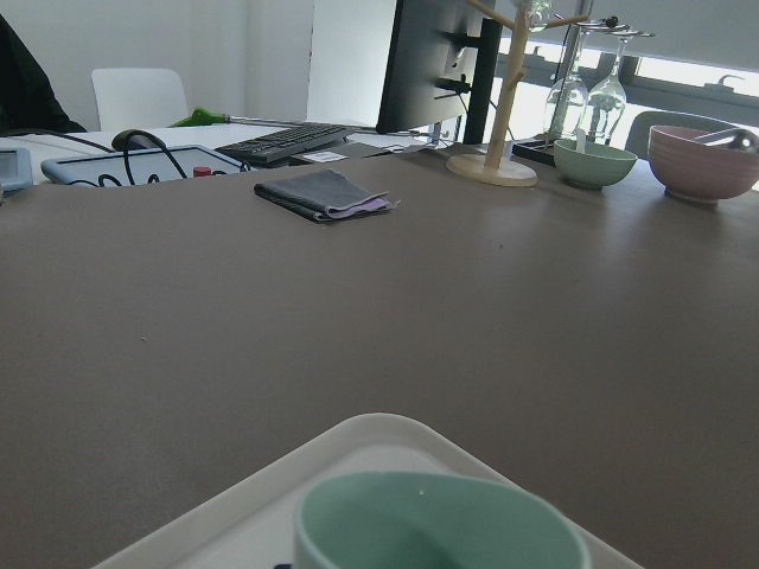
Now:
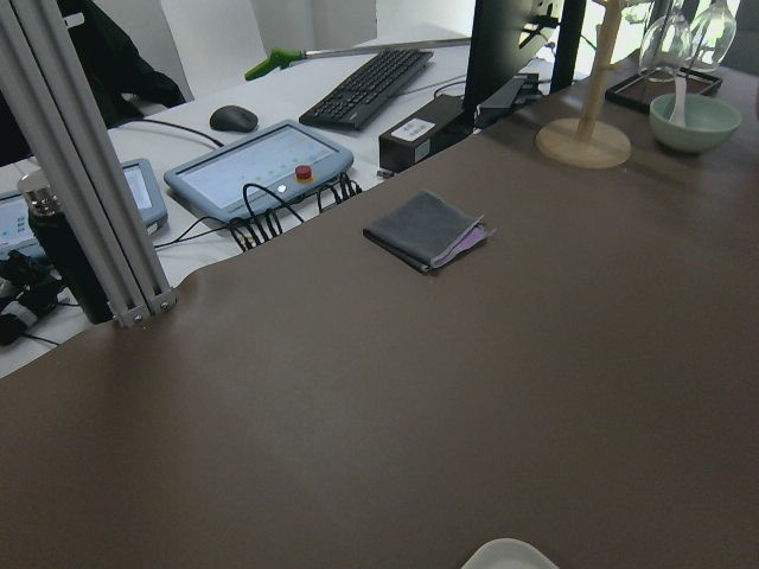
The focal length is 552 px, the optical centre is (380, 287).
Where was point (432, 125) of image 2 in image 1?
[345, 156]
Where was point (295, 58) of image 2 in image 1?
[219, 120]
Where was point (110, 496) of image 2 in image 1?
out of view
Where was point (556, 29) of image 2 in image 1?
[468, 93]
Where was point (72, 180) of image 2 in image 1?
out of view
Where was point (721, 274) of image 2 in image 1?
[633, 255]
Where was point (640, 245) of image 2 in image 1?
[550, 231]
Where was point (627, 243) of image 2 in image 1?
[537, 228]
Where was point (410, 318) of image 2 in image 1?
[294, 249]
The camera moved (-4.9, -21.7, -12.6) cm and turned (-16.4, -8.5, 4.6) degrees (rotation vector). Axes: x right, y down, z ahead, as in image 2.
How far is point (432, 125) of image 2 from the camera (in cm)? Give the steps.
Match in image 1: (345, 156)
Lens distortion: small
Corrected for the turn = (345, 156) rotated by (16.4, 8.5, -4.6) degrees = (410, -28)
Parallax in y = -28 - 125 = -153 px
Pixels from centre = -28 - 287 = -315 px
Depth = (focal length · move down - pixels from centre · move ahead) / parallax = (552 · (-21.7) - (-315) · (-12.6)) / (-153) = (-11978.4 - 3969) / (-153) = -15947.4 / (-153) = 104.2 cm
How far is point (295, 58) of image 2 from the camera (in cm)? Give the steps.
Match in image 1: (219, 120)
Lens distortion: small
Corrected for the turn = (219, 120) rotated by (16.4, 8.5, -4.6) degrees = (269, -52)
Parallax in y = -52 - 58 = -110 px
Pixels from centre = -52 - 287 = -339 px
Depth = (focal length · move down - pixels from centre · move ahead) / parallax = (552 · (-21.7) - (-339) · (-12.6)) / (-110) = (-11978.4 - 4271.4) / (-110) = -16249.8 / (-110) = 147.7 cm
